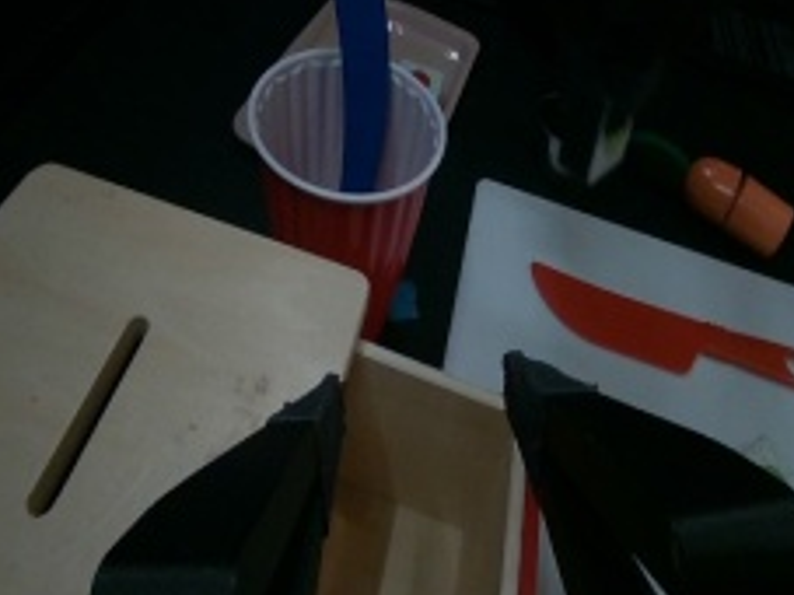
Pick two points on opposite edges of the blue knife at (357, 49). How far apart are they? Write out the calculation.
True size ≈ 2.2 cm
Edges: (339, 51), (385, 48)
Size in the image = √((385 - 339)² + (51 - 48)²) = 46 px
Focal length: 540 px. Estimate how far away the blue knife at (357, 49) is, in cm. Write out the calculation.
Depth = focal length × true size / size in the image = 540 × 2.2 / 46 = 25.8 cm
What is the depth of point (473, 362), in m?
0.301
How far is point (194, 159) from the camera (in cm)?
36.0
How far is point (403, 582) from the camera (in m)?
0.231
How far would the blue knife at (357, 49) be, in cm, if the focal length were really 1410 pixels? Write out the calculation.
Depth = focal length × true size / size in the image = 1410 × 2.2 / 46 = 67.4 cm
